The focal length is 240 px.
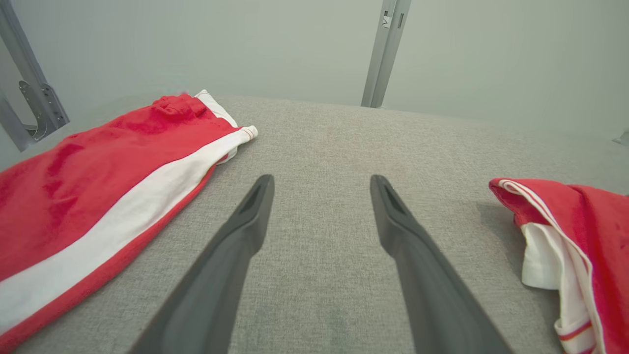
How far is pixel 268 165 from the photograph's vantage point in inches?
10.24

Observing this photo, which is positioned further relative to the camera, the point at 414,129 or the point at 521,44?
the point at 521,44

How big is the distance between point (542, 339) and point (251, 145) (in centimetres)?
30.5

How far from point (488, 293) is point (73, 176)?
33.7 cm

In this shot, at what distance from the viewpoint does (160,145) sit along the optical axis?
0.24 metres

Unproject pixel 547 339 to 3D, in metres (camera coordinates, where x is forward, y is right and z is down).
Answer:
(0.156, 0.161, 0.118)

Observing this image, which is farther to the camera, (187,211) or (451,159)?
(451,159)

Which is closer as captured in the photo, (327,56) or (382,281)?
(382,281)

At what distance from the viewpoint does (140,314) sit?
14.6 cm

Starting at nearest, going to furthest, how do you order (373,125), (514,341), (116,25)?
(514,341), (373,125), (116,25)

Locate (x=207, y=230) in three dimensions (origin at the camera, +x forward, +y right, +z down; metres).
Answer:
(0.193, -0.087, 0.049)

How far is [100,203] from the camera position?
0.18 m

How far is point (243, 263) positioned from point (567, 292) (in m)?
0.22

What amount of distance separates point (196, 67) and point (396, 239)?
787 mm

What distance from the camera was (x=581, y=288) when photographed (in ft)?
0.52

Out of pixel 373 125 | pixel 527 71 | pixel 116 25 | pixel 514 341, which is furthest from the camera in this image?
pixel 527 71

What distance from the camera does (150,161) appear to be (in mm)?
207

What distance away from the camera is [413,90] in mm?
750

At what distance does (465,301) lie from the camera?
0.06 meters

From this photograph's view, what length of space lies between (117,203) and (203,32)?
0.62 meters

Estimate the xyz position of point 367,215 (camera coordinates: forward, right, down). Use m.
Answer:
(0.219, 0.048, 0.042)

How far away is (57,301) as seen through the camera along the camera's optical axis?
13.2 centimetres

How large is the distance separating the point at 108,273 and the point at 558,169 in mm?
505
